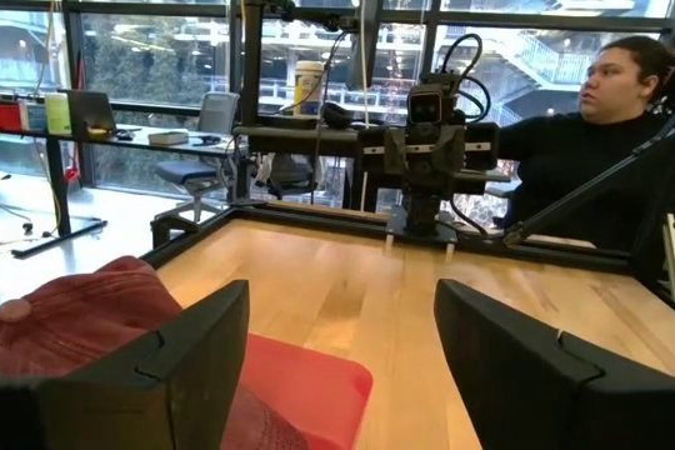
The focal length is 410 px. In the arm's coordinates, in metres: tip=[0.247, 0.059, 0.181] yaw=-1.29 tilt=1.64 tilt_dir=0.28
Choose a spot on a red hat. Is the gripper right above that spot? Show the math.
Red hat: pixel (50, 330)
Spot straight below the gripper: below the picture
Error right in the picture ≈ -0.169 m
Error up in the picture ≈ 0.135 m
Picture right, in the arm's axes = (cos(yaw), sin(yaw)) = (cos(-1.29), sin(-1.29)) = (0.277, -0.961)
Picture up, in the arm's axes = (-sin(yaw), cos(yaw)) = (0.961, 0.277)
Move = error right · picture right + error up · picture up = -0.169 · (0.277, -0.961) + 0.135 · (0.961, 0.277) = (0.083, 0.200) m
New position = tip + move = (0.247, 0.059) + (0.083, 0.200) = (0.330, 0.259) m
Length of the move = √(0.083² + 0.200²) = 0.217 m
Lined up (within 0.02 m)? 0.217 ≥ 0.02, so no
